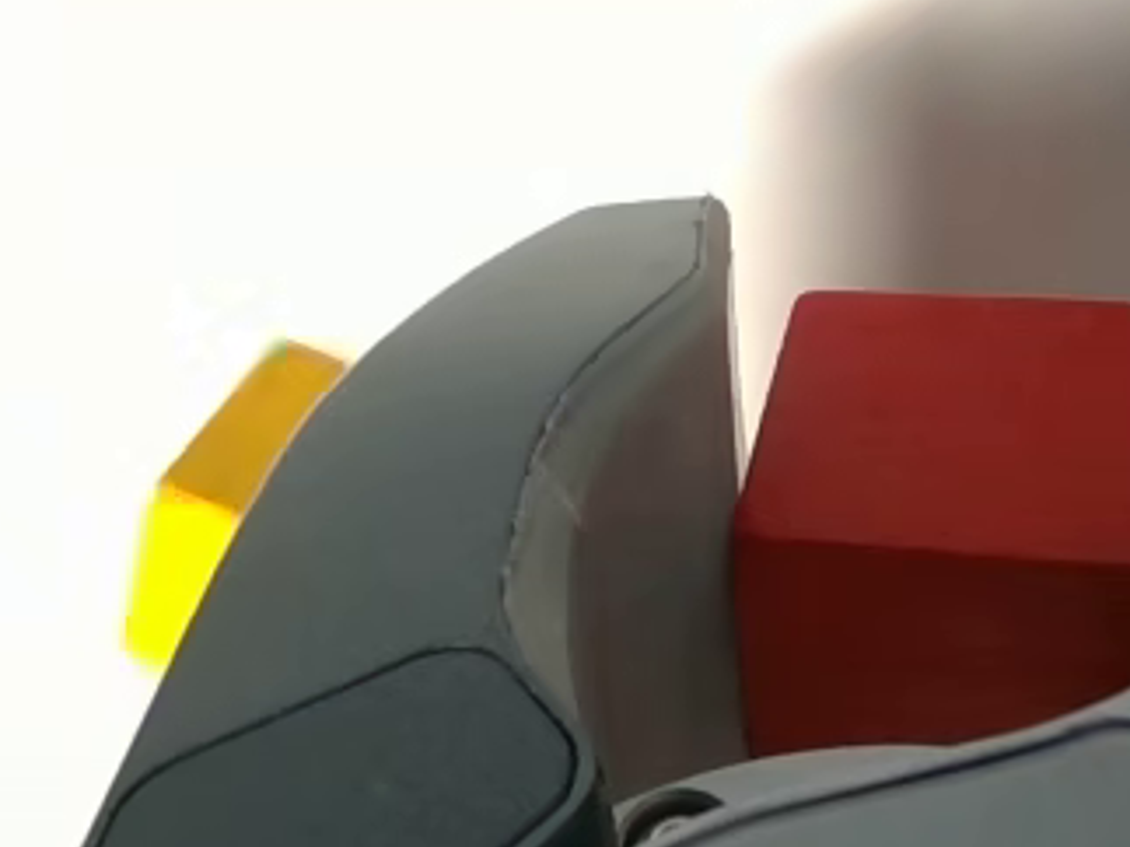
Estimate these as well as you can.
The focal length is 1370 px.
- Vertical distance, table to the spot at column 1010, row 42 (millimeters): 0
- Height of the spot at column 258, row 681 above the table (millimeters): 130
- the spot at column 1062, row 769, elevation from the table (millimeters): 135
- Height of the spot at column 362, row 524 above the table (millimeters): 118
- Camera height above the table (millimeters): 178
